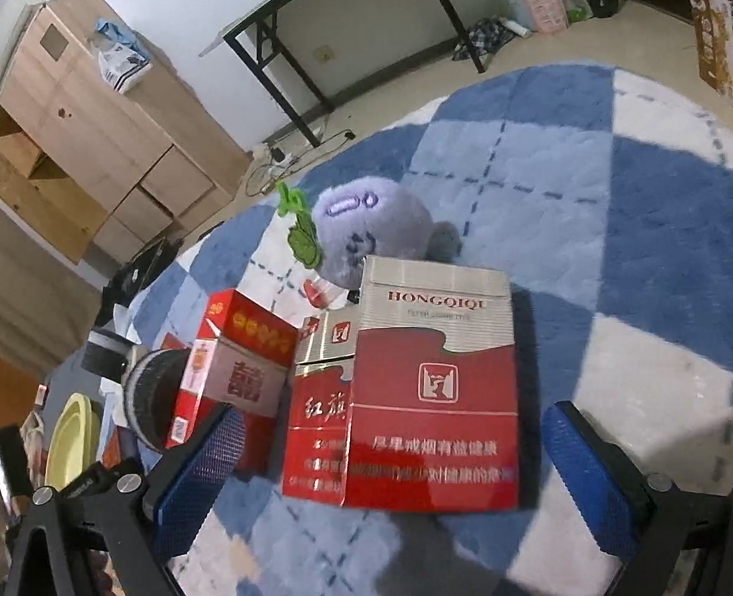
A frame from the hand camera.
nearer to lens (the spot at (505, 302) / the spot at (306, 220)) - the spot at (505, 302)
Distance (the spot at (624, 231), the spot at (321, 412)) - 16 cm
the spot at (274, 446) → the spot at (306, 220) length - 14 cm
the spot at (274, 446) depth (from camera) - 21 cm
